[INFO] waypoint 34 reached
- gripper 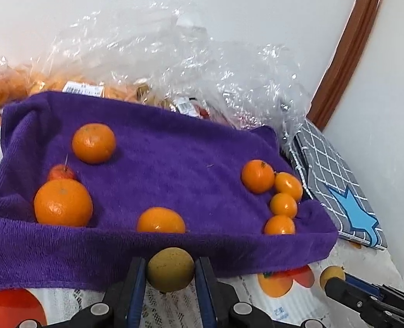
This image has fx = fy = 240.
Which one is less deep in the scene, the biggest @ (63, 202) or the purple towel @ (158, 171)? The biggest
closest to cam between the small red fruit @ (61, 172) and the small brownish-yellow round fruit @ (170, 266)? The small brownish-yellow round fruit
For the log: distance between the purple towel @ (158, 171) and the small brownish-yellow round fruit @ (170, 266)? 0.143 m
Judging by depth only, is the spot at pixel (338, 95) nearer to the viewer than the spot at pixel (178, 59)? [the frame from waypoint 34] No
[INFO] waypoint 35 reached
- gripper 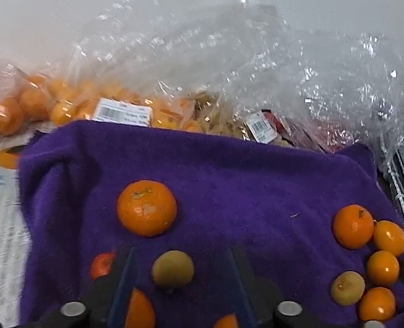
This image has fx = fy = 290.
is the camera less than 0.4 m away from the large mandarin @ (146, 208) Yes
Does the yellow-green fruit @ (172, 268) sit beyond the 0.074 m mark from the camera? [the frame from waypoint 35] Yes
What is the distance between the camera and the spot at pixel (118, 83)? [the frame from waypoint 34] 0.320 m
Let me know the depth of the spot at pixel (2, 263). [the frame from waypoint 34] 0.083 m
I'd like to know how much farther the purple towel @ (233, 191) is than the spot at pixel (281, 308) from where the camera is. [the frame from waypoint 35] 0.197 m
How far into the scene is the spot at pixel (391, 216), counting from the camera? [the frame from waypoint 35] 0.268 m
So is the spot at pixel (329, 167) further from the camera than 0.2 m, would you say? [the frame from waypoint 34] Yes
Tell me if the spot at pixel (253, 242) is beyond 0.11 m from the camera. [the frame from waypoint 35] Yes
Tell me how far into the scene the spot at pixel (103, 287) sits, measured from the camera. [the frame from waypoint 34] 0.118 m
